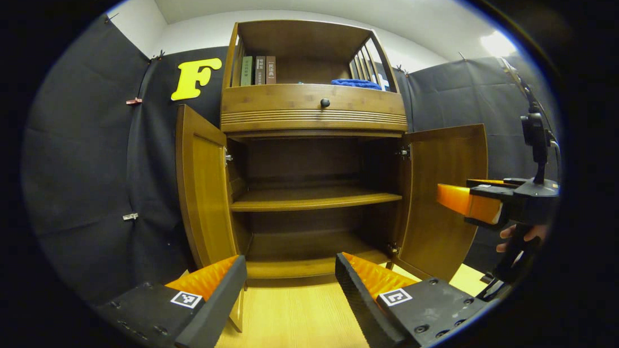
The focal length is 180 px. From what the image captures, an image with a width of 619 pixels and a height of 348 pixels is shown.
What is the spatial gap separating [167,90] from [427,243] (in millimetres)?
1429

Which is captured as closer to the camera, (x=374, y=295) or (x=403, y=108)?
(x=374, y=295)

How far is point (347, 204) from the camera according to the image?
52.5 cm

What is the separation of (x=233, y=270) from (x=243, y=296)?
23.58 inches

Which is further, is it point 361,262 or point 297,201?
point 297,201

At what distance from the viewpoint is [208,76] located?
0.771m

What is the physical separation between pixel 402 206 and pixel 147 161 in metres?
1.216

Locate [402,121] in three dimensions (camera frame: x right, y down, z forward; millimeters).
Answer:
(303, -185, 503)

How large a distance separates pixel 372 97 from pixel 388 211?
1.509 feet

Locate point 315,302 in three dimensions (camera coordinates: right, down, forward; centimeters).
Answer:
(3.9, 50.5, 47.9)

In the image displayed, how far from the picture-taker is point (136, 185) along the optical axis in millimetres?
641

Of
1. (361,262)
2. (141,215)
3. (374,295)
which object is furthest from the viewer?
(141,215)

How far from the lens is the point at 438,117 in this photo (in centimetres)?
101.8

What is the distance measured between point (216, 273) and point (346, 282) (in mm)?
94

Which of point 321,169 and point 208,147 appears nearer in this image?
point 208,147

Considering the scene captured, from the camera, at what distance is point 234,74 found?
1.751ft

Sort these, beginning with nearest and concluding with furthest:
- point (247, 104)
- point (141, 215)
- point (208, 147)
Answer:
point (208, 147) < point (247, 104) < point (141, 215)

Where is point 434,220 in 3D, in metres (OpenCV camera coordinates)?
(0.354, 0.145, 0.401)

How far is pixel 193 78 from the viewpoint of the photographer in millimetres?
744

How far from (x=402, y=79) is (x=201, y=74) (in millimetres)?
1425

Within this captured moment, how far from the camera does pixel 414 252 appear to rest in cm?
46.5

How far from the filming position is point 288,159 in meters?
0.834

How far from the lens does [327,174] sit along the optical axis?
86.4cm
